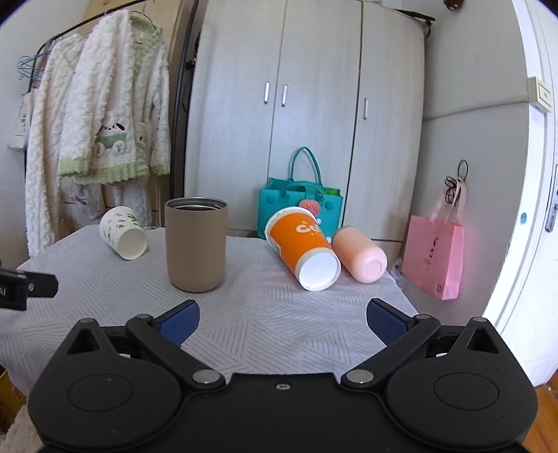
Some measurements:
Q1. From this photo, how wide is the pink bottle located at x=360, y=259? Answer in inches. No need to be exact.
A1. 2 inches.

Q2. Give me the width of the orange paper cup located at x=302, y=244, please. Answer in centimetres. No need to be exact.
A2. 7 centimetres.

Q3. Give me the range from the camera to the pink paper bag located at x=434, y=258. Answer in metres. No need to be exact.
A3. 0.82 metres.

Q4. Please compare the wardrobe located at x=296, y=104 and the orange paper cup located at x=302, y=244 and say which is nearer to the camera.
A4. The orange paper cup.

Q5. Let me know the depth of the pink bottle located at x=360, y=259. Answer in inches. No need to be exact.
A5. 14 inches.

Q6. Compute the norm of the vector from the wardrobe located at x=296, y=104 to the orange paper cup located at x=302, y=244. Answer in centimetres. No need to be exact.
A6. 84 centimetres.

